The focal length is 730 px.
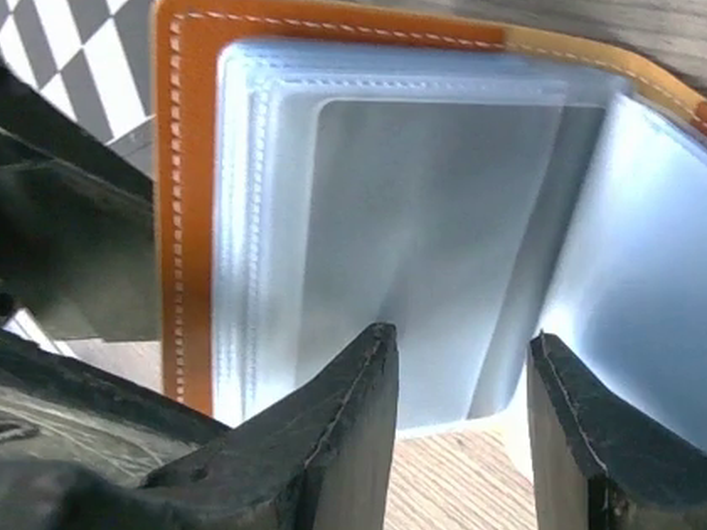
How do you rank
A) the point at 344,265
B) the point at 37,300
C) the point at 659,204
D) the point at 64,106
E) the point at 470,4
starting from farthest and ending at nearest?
the point at 64,106
the point at 37,300
the point at 470,4
the point at 344,265
the point at 659,204

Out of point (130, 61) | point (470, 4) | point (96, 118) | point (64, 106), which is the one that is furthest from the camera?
point (64, 106)

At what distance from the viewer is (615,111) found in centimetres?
12.0

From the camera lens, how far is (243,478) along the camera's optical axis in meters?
0.075

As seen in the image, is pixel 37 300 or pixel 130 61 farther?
pixel 130 61

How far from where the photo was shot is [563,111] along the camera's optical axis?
4.73 inches

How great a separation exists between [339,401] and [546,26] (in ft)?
0.288

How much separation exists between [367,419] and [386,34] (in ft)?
0.204

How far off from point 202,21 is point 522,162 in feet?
0.187

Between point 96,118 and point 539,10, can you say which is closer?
point 539,10

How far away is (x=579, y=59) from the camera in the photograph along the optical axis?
4.92 inches

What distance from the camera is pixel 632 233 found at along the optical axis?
0.393ft

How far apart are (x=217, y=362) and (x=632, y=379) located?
82mm

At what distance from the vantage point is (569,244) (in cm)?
13.6

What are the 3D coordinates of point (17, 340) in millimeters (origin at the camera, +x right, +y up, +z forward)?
(-54, -12, 130)

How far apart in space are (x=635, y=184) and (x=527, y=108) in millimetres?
22

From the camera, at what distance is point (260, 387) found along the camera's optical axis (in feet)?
0.499

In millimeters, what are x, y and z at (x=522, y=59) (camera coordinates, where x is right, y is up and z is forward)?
(29, 35, 121)

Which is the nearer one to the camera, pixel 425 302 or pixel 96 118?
pixel 425 302

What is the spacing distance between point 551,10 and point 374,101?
50 mm

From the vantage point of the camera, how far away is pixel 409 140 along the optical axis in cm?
12.0

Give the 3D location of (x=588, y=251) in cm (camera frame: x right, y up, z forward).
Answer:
(4.4, 0.3, 13.1)

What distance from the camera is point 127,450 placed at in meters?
0.131
